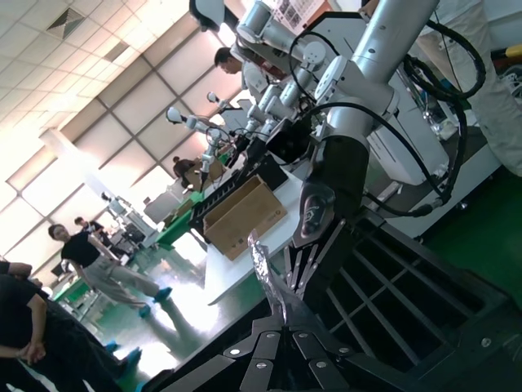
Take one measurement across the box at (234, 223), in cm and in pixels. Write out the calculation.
Physical size ≈ 30.0 cm
Opposite edges: (212, 243), (271, 193)
Apparent size = √((271 - 212)² + (243 - 193)²) = 77 px
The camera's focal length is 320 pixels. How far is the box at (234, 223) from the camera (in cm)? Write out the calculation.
Distance from the camera = focal length × physical size / apparent size = 320 × 30.0 / 77 = 124.7 cm
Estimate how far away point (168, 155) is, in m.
6.755
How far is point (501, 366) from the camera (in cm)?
30.7
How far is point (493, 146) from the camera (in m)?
1.440
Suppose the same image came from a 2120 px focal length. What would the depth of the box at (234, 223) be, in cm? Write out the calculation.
Distance from the camera = focal length × physical size / apparent size = 2120 × 30.0 / 77 = 826.0 cm
